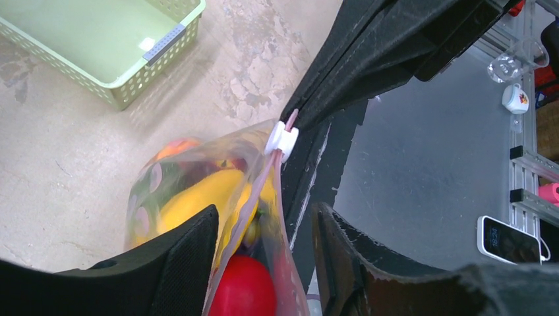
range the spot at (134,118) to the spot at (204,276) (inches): 15.1
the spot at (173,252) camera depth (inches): 3.3
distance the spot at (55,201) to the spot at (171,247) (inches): 15.2
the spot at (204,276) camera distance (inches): 4.6
